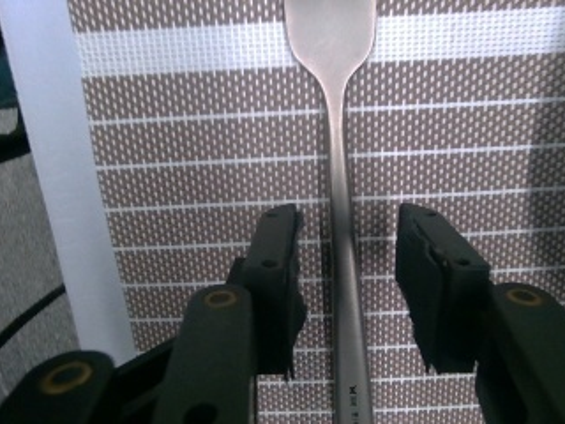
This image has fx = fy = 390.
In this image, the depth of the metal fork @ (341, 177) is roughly 108 mm.
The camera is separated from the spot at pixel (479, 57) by 99 mm.
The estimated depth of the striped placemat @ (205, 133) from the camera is 110 mm.
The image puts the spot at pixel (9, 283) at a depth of 1036 mm.
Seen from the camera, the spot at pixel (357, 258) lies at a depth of 113 mm.
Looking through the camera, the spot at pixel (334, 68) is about 101 mm away.
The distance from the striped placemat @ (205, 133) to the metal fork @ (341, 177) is 40 mm.
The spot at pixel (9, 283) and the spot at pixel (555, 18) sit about 1236 mm from each other.
